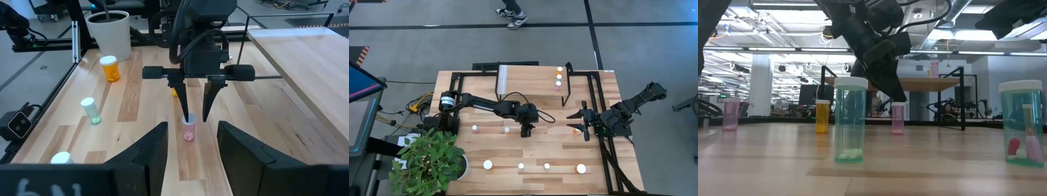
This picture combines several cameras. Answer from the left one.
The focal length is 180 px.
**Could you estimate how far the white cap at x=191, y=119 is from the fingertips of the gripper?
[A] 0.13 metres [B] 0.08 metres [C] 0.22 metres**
C

